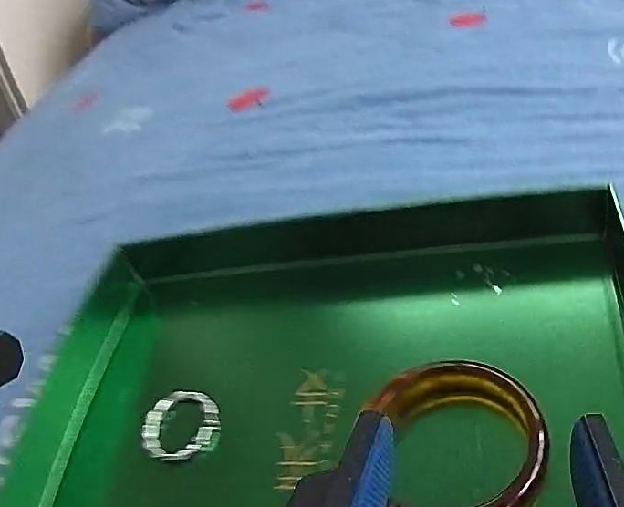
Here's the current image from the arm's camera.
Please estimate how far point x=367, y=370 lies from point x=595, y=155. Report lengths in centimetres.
20.8 centimetres
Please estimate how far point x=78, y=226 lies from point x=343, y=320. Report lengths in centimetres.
30.4 centimetres
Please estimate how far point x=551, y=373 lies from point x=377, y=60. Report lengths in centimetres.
40.6 centimetres
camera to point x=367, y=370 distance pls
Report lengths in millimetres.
255 millimetres
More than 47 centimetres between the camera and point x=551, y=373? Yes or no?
no
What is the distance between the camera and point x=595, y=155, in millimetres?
326 millimetres
